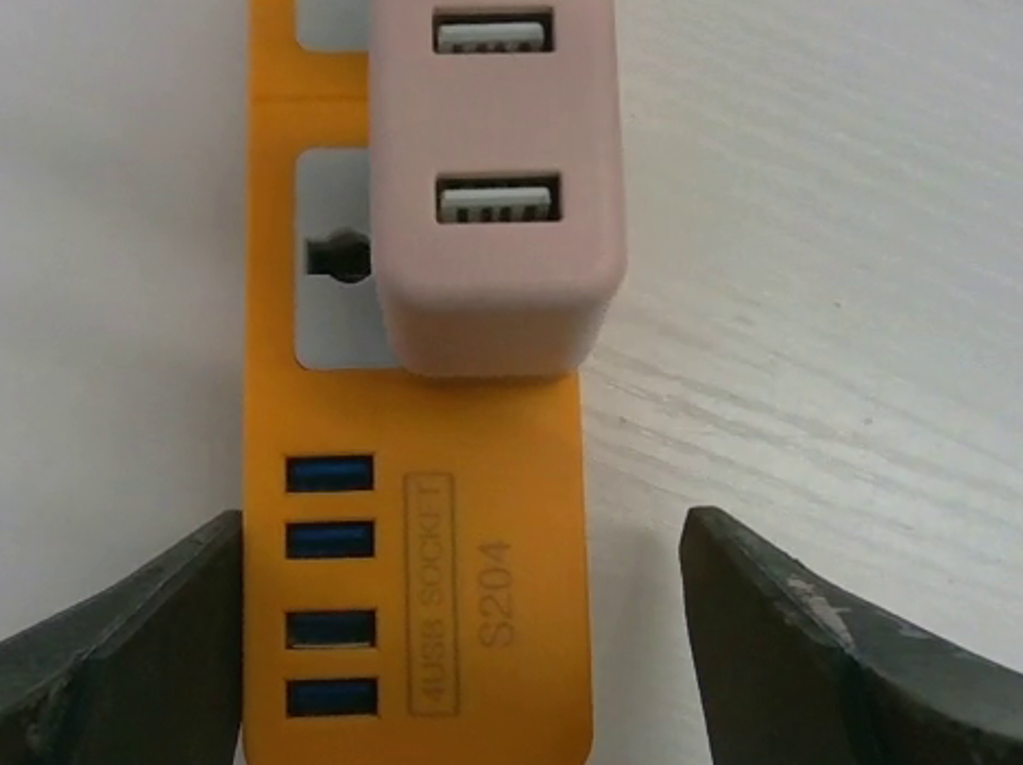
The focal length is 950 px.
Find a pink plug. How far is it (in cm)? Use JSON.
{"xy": [496, 155], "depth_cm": 10.3}
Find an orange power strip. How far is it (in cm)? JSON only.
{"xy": [419, 628], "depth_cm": 12.9}
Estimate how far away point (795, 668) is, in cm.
9.7
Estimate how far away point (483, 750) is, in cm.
12.8
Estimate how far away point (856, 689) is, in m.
0.082
